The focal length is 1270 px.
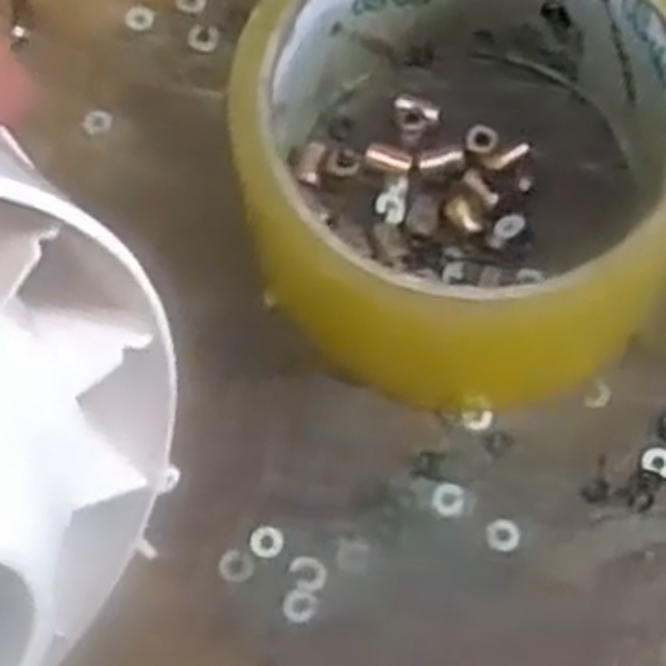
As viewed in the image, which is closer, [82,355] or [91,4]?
[82,355]

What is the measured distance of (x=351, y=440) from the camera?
0.25 metres

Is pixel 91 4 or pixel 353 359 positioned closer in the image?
pixel 353 359

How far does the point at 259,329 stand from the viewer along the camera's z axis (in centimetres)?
26.4

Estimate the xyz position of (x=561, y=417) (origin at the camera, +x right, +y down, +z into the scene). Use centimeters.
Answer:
(4.6, 1.7, 25.3)

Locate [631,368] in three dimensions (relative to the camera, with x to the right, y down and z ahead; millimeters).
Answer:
(60, 7, 256)

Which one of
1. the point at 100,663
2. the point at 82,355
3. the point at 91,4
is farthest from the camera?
the point at 91,4

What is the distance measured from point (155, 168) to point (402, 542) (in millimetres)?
99

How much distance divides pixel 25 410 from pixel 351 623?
0.292ft

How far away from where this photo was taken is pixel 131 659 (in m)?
0.23

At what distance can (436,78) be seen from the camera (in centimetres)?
28.5

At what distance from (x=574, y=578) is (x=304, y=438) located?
59mm

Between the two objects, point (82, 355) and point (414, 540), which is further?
point (414, 540)

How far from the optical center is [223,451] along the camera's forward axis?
253 mm

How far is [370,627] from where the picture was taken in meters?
0.24

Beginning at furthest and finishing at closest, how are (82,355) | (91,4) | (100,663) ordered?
(91,4) > (100,663) > (82,355)

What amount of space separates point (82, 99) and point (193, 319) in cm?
5.9

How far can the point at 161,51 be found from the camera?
0.29 metres

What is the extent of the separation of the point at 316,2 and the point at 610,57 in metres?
0.06

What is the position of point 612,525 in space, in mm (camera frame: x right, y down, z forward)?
(54, 37, 245)

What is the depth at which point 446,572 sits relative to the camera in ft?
0.79

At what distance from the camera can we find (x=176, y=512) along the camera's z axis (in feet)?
0.80

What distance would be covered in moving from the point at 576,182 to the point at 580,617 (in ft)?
0.31
